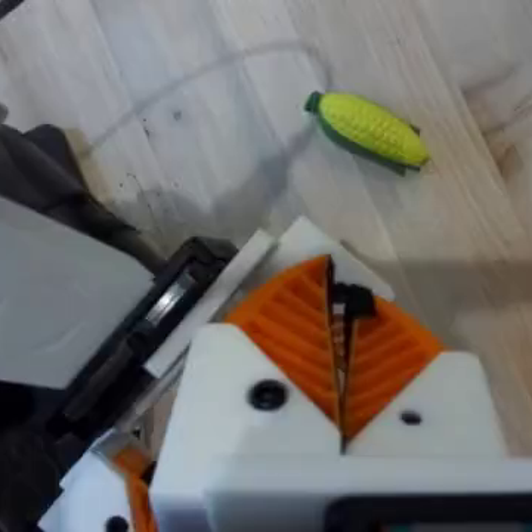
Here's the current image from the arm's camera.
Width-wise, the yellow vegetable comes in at 0.035 m.
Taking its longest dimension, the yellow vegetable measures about 0.094 m.
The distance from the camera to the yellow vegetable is 0.370 m.
